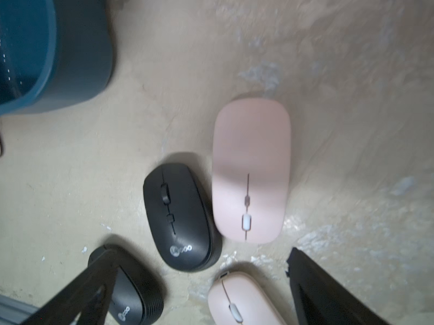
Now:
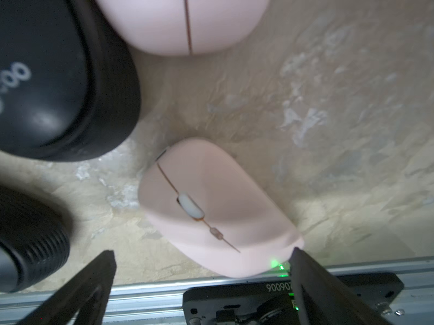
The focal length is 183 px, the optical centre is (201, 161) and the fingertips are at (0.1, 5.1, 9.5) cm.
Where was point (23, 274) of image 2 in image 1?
[142, 321]
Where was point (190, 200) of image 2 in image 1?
[236, 309]
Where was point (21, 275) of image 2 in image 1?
[141, 321]
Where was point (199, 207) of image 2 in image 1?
[240, 315]
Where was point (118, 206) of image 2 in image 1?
[192, 295]
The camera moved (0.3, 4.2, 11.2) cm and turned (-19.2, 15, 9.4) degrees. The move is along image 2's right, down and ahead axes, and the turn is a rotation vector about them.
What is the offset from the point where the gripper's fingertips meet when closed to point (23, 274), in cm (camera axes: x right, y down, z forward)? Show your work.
Match in image 1: (142, 321)
Lens distortion: small
With the camera's turn undone = (142, 321) rotated by (19.2, -15, -9.4) degrees = (123, 254)
Disparity in x = 123 - 23 = 100 px
Pixels from centre = 123 - 201 = -78 px
Depth = (focal length * move right - pixels from centre * move ahead) / disparity = (183 * 0.3 - (-78) * 11.2) / 100 = (54.9 - (-873.6)) / 100 = 928.5 / 100 = 9.3 cm
Right of the camera ≈ -9.1 cm
Down from the camera ≈ 5.4 cm
Offset = (right, down, depth) - fingertips = (-9.1, 5.4, 9.3) - (0.1, 5.1, 9.5) = (-9.2, 0.3, -0.2) cm
Between the fingers? no
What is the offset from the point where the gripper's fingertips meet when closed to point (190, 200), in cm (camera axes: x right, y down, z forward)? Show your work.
Match in image 1: (236, 309)
Lens distortion: small, but non-square pixels can throw off triangulation
Estimated depth ≈ 8.6 cm
Right of the camera = (x - centre x) * depth / focal length = (190 - 201) * 8.6 / 183 = -0.5 cm
Down from the camera = (y - centre y) * depth / focal length = (200 - 161) * 8.6 / 183 = 1.8 cm
Offset = (right, down, depth) - fingertips = (-0.5, 1.8, 8.6) - (0.1, 5.1, 9.5) = (-0.6, -3.3, -0.9) cm
Between the fingers? no
